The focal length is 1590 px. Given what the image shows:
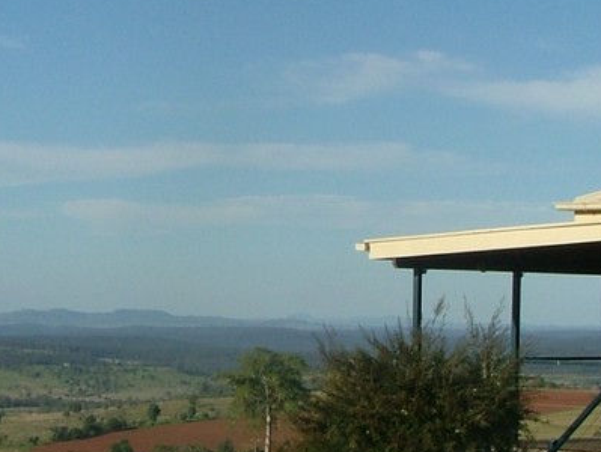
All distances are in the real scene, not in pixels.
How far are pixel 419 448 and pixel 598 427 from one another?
8.33 m

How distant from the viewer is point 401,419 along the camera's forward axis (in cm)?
1664

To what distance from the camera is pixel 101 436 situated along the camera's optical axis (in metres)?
53.8

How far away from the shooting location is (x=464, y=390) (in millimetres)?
16752

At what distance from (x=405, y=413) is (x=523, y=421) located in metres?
1.54

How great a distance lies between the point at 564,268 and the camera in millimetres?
23159

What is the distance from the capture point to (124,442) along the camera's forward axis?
46200mm

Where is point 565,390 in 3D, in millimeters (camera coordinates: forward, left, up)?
(29174, -4840, -3014)

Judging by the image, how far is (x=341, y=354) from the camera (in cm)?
1704

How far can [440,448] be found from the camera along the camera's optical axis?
16.5m

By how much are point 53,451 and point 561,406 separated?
2598 centimetres

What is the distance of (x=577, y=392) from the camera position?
96.6 feet

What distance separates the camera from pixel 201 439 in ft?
161

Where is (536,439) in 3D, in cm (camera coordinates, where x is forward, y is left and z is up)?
(2050, -303, -274)

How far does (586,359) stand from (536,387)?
2.39 m

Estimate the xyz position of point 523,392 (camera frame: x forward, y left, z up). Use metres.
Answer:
(17.52, -2.45, -1.83)
